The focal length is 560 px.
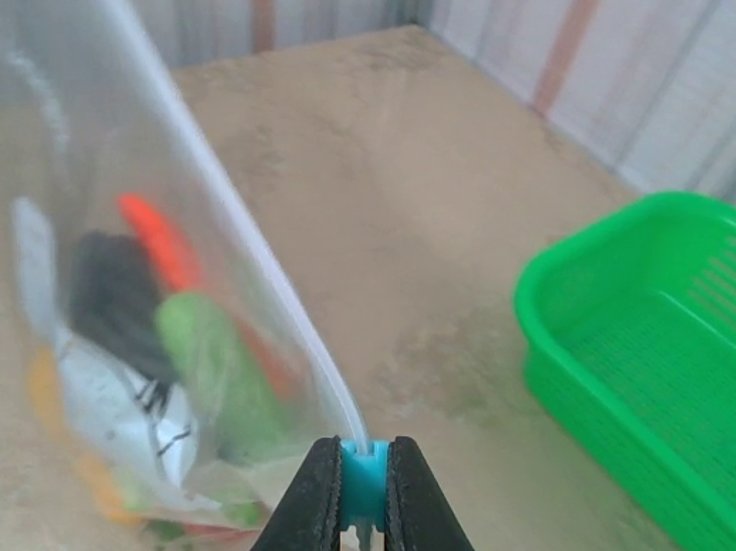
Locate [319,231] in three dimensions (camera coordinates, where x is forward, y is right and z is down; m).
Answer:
(0.546, -0.047, -0.043)

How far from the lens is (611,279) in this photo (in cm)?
49.7

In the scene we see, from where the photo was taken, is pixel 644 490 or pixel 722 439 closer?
pixel 644 490

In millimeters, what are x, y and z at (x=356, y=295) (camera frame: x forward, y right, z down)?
(499, -10, 18)

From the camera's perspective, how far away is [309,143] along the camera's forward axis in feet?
2.089

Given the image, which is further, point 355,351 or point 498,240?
point 498,240

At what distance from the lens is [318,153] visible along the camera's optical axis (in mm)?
627

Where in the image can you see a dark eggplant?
(115,296)

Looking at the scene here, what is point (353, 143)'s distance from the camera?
647 millimetres

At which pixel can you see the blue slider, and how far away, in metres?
[360,475], 0.086 metres

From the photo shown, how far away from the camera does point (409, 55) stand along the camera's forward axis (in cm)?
80.6

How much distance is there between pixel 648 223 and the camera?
0.484m

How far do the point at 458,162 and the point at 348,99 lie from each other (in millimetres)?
169

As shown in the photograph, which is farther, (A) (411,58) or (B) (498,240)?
(A) (411,58)

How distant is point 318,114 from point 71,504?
491 millimetres

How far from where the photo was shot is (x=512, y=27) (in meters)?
0.767

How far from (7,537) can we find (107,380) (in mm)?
208

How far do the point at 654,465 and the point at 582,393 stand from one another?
5.6cm

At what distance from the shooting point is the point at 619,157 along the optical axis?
69.3cm
